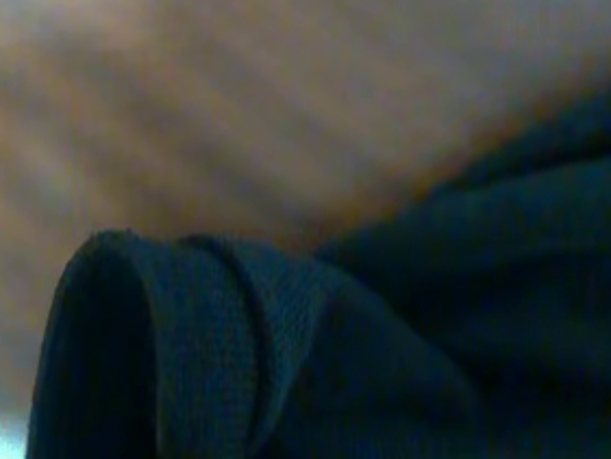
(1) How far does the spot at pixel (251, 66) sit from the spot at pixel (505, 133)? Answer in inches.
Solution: 1.6 inches
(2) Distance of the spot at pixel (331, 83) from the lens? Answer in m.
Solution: 0.103 meters
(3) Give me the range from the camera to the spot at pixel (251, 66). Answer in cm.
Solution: 9.9 centimeters
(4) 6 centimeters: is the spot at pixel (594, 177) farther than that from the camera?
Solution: yes
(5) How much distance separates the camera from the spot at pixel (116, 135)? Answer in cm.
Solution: 9.5 centimeters
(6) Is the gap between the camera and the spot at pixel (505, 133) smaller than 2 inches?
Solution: no
